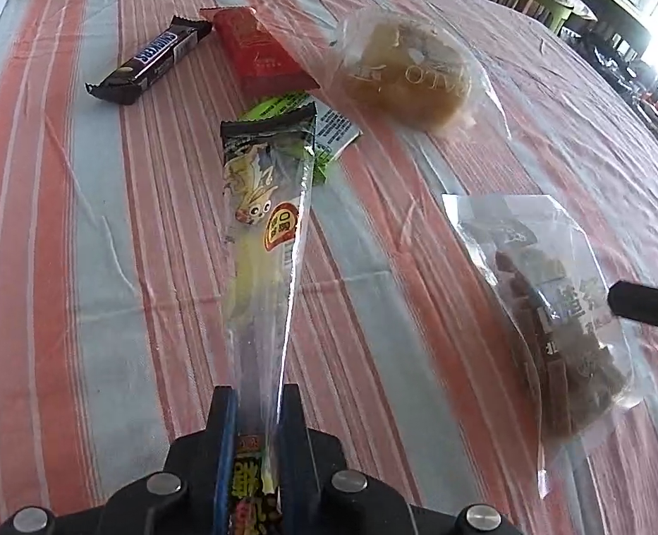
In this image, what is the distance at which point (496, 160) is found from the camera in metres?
0.292

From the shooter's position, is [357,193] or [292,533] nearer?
[292,533]

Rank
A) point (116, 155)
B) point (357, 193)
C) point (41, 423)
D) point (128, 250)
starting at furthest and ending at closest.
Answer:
point (357, 193) > point (116, 155) > point (128, 250) > point (41, 423)

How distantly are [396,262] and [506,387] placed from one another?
0.079m

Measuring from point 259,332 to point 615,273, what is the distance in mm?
286

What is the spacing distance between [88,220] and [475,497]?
0.650 feet

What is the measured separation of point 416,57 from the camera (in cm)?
24.4

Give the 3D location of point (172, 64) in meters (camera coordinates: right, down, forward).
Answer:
(-0.092, -0.127, 0.235)

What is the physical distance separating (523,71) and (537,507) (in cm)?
46.4

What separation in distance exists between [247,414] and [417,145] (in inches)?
8.41

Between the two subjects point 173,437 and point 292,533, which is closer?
point 292,533

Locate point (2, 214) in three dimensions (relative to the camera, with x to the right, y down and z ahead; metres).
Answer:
(-0.141, -0.025, 0.150)

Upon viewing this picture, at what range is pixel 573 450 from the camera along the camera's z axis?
0.179 meters

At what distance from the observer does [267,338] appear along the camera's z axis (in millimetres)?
113

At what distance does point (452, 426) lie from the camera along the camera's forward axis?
0.542 ft

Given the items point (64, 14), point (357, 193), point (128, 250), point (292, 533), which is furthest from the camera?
point (64, 14)

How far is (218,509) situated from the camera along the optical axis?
6.7cm

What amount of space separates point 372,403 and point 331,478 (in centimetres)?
8.7

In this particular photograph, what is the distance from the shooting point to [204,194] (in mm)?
190

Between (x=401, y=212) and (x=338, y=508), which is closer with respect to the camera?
(x=338, y=508)

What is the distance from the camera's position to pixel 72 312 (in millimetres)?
140

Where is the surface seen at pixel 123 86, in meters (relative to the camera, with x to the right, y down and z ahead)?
(-0.105, -0.099, 0.198)

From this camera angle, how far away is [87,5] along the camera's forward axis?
0.267 meters
